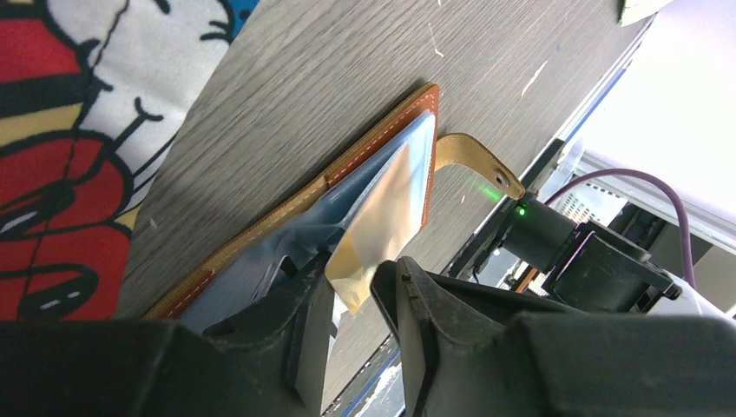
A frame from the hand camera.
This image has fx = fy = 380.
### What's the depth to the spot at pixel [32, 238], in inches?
Its depth is about 2.5 in.

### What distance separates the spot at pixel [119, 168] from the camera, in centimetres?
The camera is 6.9 cm from the spot at pixel [119, 168].

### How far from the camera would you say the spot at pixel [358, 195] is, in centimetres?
About 13.6 cm.

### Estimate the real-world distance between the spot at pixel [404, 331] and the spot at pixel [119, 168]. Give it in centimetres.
I get 8.0 cm.

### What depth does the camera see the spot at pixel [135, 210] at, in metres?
It's roughly 0.079 m from the lens.

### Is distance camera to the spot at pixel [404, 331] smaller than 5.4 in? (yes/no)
Yes.

